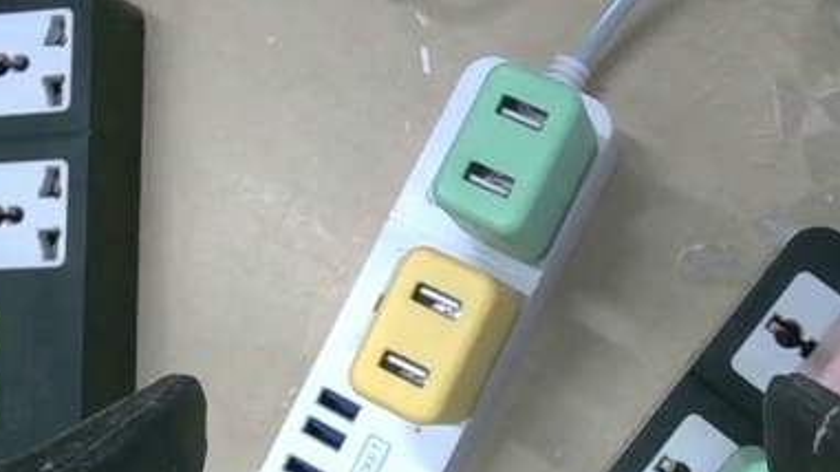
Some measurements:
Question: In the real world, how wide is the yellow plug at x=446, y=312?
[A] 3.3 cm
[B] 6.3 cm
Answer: A

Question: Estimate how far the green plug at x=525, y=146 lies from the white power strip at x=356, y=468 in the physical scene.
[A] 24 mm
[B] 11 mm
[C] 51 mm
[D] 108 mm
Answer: D

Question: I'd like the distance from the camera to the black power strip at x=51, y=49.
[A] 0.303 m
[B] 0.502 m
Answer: A

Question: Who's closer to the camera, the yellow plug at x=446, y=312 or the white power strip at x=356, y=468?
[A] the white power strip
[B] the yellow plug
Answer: B

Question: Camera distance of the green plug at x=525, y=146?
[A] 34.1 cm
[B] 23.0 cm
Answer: B

